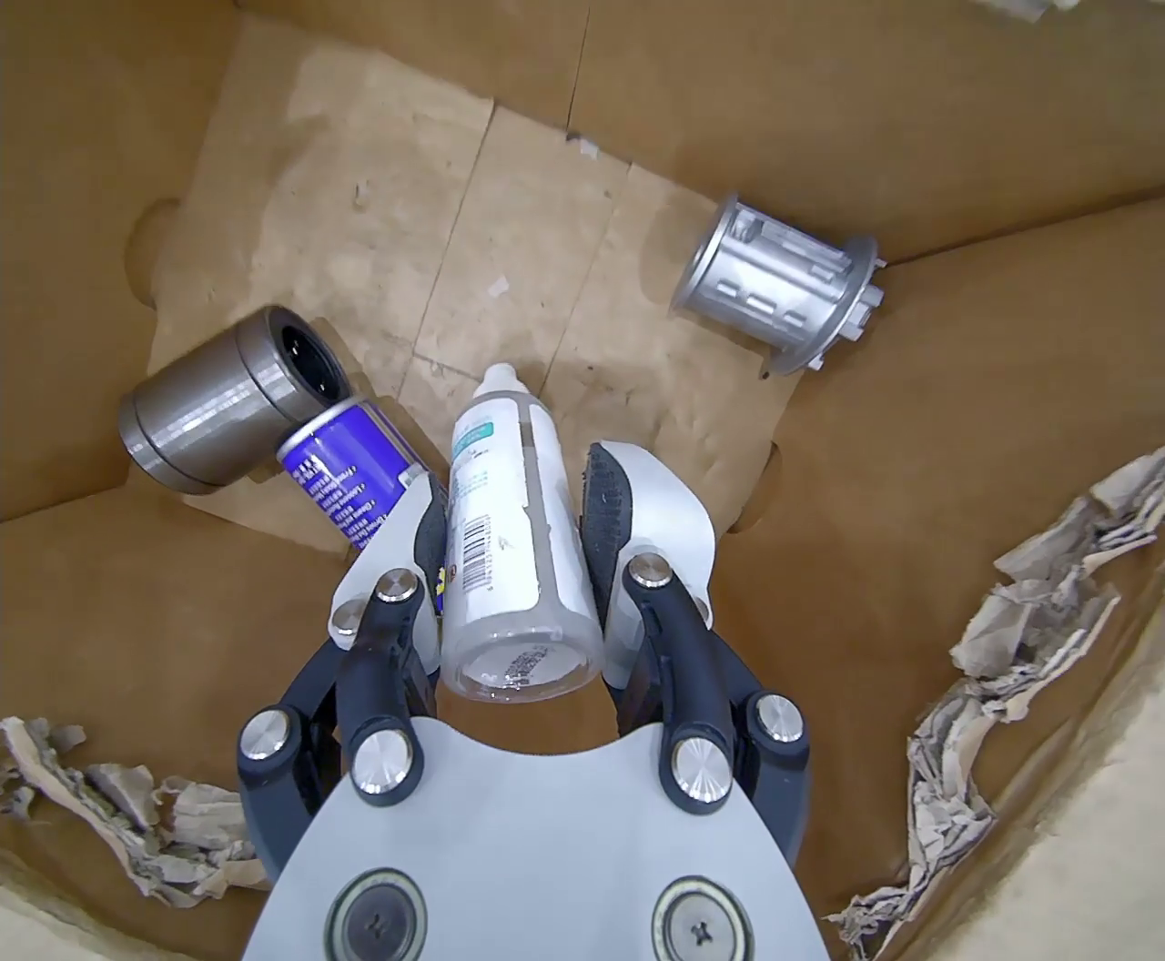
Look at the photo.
> Could a parallel gripper set to 1.4 cm close around the white squeeze bottle?
A. Yes B. No
B
> i need the depth for the white squeeze bottle
A. 2.3 cm B. 1.1 cm C. 9.4 cm D. 4.7 cm
C
> How far away from the viewer does the blue can sit?
A. 16.5 cm B. 10.5 cm
A
